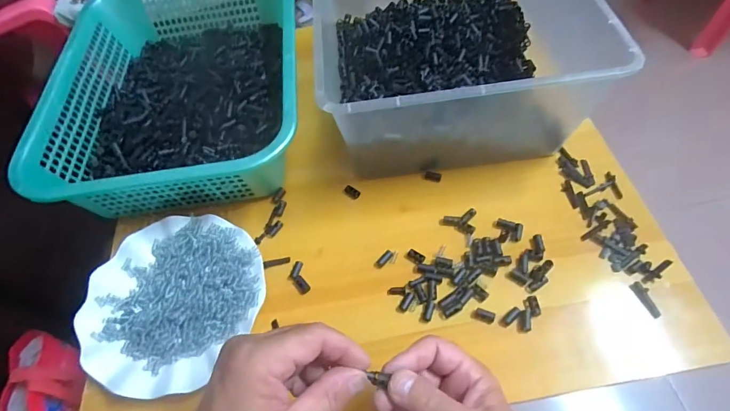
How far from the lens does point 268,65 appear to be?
0.562 metres

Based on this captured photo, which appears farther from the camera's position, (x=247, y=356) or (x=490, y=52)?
(x=490, y=52)

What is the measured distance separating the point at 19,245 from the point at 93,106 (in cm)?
41.1

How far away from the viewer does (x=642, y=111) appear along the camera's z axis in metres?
1.516

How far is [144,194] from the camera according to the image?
45.1cm

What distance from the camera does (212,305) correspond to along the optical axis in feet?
1.318

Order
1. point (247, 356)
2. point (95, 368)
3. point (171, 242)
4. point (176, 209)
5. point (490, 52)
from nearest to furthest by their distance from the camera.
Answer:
point (247, 356), point (95, 368), point (171, 242), point (176, 209), point (490, 52)

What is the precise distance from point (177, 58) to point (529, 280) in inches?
22.31

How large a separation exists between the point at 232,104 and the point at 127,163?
140mm

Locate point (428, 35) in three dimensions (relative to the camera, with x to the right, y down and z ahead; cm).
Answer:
(8.3, -22.2, 53.5)

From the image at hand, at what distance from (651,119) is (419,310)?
1535 millimetres

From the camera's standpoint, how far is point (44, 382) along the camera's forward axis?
0.651m

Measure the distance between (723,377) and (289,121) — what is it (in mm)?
1401

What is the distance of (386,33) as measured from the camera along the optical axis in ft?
1.787

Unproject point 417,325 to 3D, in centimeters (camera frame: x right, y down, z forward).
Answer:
(5.1, 11.7, 39.9)

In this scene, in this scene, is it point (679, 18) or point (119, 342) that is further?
point (679, 18)

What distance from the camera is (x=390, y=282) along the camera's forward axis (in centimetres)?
42.4

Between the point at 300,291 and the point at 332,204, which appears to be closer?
the point at 300,291

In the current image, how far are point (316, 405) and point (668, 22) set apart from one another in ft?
5.884

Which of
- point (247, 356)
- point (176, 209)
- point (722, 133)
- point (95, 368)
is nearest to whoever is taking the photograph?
point (247, 356)

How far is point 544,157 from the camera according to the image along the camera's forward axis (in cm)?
49.4

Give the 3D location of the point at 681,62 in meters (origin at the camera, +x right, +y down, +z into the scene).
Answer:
(1.111, -0.504, 1.440)

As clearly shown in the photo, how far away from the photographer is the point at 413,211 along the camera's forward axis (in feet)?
1.530
